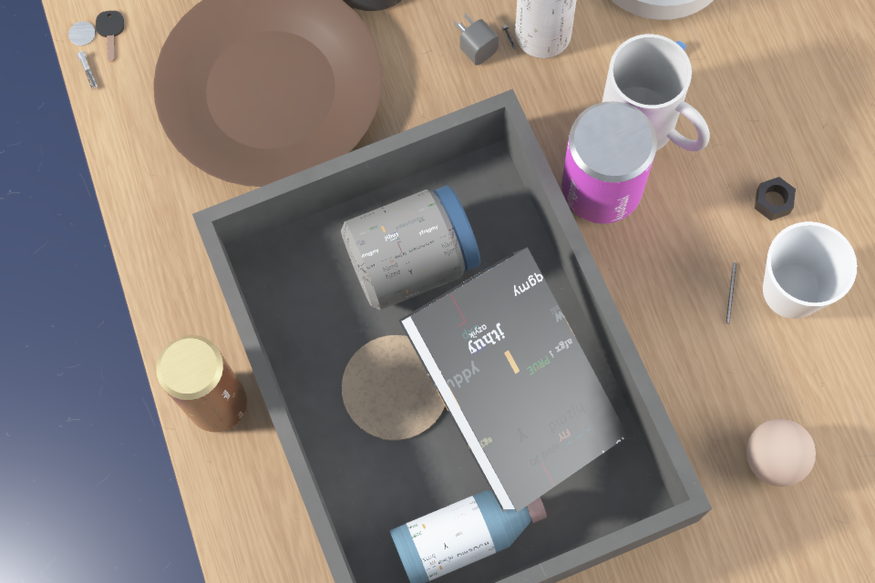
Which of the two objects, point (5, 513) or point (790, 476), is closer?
point (790, 476)

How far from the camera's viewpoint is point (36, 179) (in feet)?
7.198

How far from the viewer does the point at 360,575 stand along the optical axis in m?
1.191

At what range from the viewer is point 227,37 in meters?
1.340

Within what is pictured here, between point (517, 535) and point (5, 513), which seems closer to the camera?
point (517, 535)

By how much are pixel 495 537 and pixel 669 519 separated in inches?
5.57

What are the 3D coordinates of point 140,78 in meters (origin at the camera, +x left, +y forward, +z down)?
(0.280, 1.337, -0.201)

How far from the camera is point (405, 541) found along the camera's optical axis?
3.773 feet

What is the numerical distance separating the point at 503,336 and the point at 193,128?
37.0cm

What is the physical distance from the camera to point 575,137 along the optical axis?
119.0cm

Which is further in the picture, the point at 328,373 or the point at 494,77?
the point at 494,77

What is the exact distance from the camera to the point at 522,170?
127.4cm

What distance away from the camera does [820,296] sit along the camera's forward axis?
1249 mm

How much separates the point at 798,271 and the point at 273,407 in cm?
48.1

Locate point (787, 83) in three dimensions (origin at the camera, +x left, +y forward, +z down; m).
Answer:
(-0.327, 1.320, -0.194)

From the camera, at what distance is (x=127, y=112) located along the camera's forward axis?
132.7 cm

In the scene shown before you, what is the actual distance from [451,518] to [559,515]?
4.06 inches

